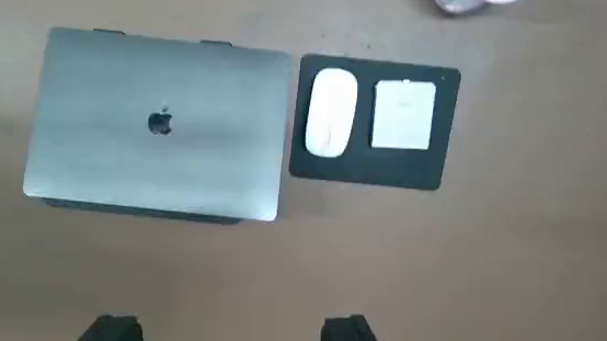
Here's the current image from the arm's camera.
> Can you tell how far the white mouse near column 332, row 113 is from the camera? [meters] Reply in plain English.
The range from the camera to the white mouse near column 332, row 113 is 0.54 meters.
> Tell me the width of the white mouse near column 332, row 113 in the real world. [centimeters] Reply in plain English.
The breadth of the white mouse near column 332, row 113 is about 6 centimeters.
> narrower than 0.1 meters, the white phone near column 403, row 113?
yes
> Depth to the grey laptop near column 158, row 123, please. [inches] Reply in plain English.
Measured from the camera, the grey laptop near column 158, row 123 is 20 inches away.
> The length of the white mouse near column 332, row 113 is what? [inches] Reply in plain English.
The real-world length of the white mouse near column 332, row 113 comes to approximately 4 inches.
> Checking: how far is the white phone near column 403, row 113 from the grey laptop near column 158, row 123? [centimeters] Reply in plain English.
distance from the white phone near column 403, row 113 to the grey laptop near column 158, row 123 is roughly 31 centimeters
